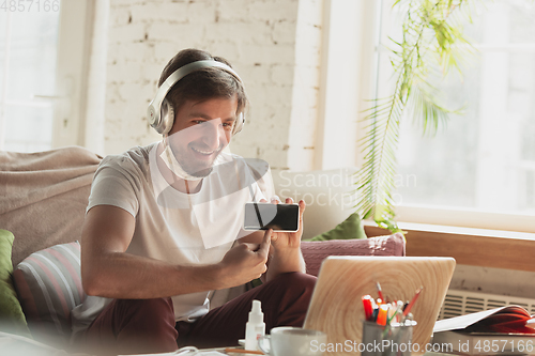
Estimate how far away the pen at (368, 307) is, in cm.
377.1
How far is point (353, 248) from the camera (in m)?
4.637
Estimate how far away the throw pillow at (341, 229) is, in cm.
499.9
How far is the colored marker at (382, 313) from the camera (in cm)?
375.4
